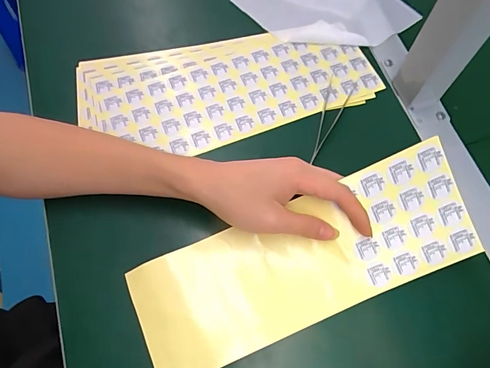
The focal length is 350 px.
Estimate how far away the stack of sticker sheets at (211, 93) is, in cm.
40.2
